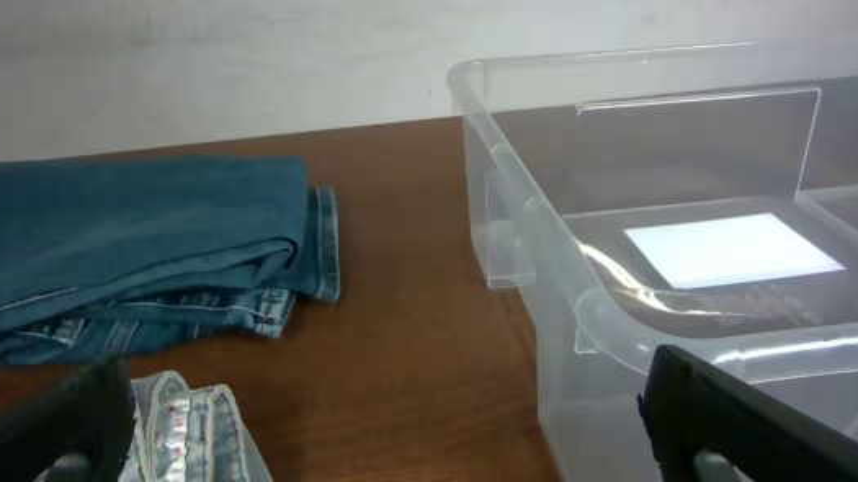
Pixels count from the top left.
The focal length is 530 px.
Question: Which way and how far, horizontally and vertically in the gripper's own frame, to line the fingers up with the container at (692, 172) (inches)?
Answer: The alignment correction needed for the container at (692, 172) in the end effector's frame is 9.4 in to the right and 4.0 in down.

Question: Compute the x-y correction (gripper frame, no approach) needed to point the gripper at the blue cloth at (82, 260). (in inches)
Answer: Move 7.7 in to the left and 4.5 in down.

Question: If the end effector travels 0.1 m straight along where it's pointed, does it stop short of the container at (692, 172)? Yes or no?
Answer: yes

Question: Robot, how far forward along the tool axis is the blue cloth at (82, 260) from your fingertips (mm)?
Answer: Close to 207 mm.

